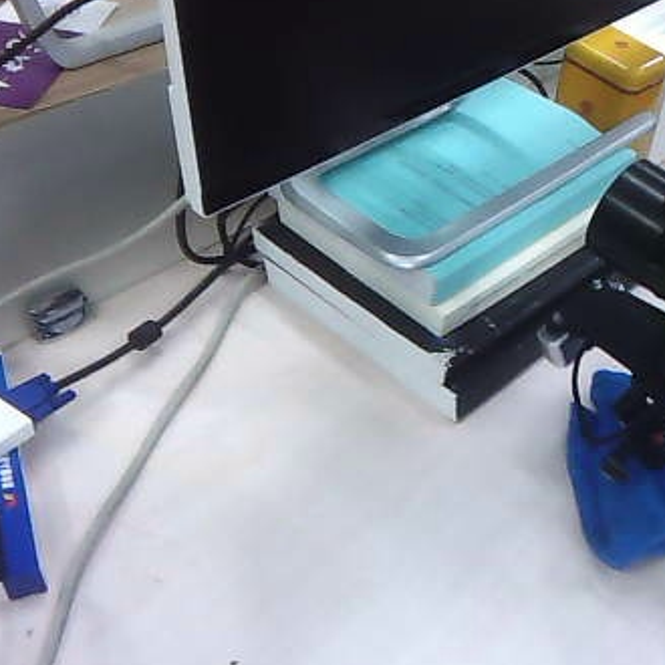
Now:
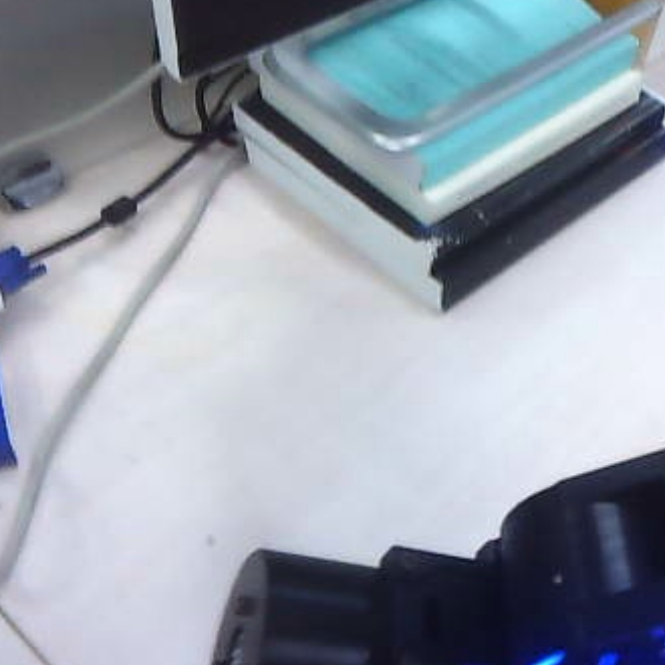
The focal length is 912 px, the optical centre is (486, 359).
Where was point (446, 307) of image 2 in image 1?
[461, 416]
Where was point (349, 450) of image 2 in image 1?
[370, 563]
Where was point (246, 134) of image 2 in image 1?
[266, 255]
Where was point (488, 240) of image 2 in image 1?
[500, 349]
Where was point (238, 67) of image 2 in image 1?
[257, 193]
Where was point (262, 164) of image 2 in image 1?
[282, 283]
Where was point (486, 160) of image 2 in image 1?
[496, 272]
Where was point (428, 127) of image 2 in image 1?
[438, 244]
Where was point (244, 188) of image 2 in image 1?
[265, 307]
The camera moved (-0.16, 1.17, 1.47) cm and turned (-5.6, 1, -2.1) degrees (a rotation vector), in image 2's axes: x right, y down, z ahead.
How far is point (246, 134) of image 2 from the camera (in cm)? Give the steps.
In image 1: (266, 255)
Lens distortion: small
Without the rotation = (266, 255) rotated by (5.6, -1, 2.1) degrees = (251, 154)
Shift in y = 154 - 134 = 20 px
Pixels from centre = 154 - 359 = -205 px
Depth = (focal length * move down - pixels from centre * move ahead) / shift = (912 * 1.17 - (-205) * 1.47) / 20 = (1067.04 - (-301.35)) / 20 = 1368.39 / 20 = 68.4 cm
